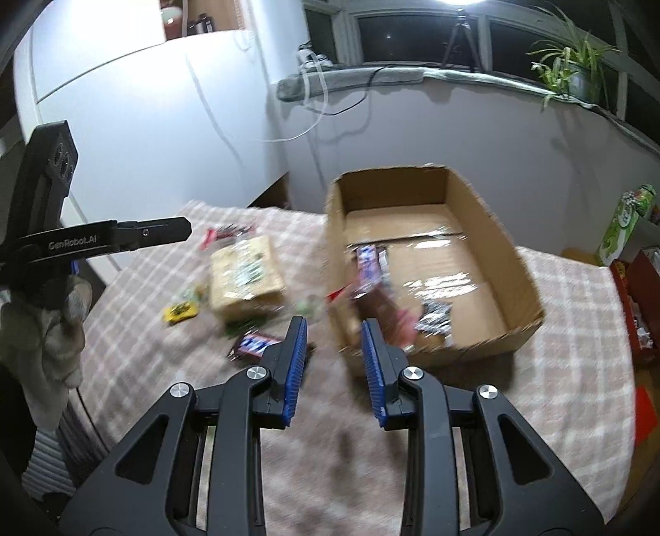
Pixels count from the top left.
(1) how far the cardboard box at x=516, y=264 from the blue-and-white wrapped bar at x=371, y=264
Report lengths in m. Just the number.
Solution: 0.142
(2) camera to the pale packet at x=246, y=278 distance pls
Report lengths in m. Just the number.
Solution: 0.254
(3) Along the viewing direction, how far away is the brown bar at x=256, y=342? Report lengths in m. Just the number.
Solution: 0.212
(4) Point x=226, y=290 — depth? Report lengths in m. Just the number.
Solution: 0.244
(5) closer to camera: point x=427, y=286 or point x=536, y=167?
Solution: point x=427, y=286
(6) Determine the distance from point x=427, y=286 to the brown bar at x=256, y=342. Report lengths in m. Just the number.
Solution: 0.176
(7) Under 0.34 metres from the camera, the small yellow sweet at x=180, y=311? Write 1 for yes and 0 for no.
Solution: 1
